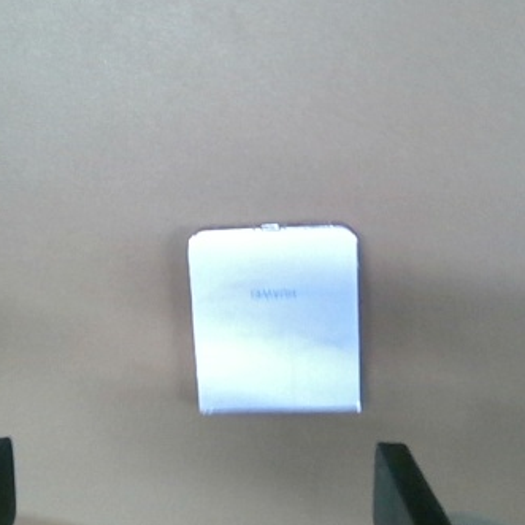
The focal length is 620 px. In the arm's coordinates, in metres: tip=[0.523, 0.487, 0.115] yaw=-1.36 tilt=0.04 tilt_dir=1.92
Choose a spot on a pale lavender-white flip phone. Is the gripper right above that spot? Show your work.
Pale lavender-white flip phone: pixel (276, 319)
Spot straight below the gripper: (222, 339)
Offset right in the picture: about 0.024 m
Offset up in the picture: about 0.009 m
Picture right, in the arm's axes = (cos(yaw), sin(yaw)) = (cos(-1.36), sin(-1.36)) = (0.209, -0.978)
Picture up, in the arm's axes = (-sin(yaw), cos(yaw)) = (0.978, 0.209)
Move = offset right * picture right + offset up * picture up = 0.024 * (0.209, -0.978) + 0.009 * (0.978, 0.209) = (0.014, -0.022) m
New position = tip + move = (0.523, 0.487) + (0.014, -0.022) = (0.537, 0.465) m
Distance to move = sqrt(0.014^2 + (-0.022)^2) = 0.026 m
Lined up (within 0.02 m)? 0.026 >= 0.02, so no
